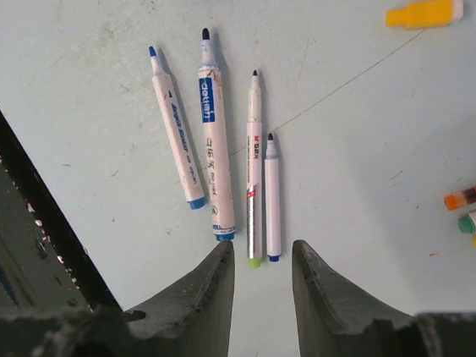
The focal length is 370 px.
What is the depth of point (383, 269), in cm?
25.0
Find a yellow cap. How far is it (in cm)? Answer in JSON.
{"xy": [428, 17], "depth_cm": 20.7}
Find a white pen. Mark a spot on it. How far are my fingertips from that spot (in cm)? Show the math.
Where the fingertips would meet: pixel (261, 247), depth ≈ 14.9 cm
White pen: pixel (164, 88), depth ≈ 24.0 cm
Ahead = object depth - fingertip depth = 24.0 - 14.9 = 9.1 cm
Right of the fingertips ≈ -6.5 cm
Down from the fingertips ≈ -9.4 cm
Total distance = √(ahead² + right² + down²) = √(9.1² + (-6.5)² + (-9.4)²) = 14.6 cm
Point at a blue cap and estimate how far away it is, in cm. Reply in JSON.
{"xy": [196, 203], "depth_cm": 25.2}
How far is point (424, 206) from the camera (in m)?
0.24
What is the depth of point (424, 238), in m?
0.24
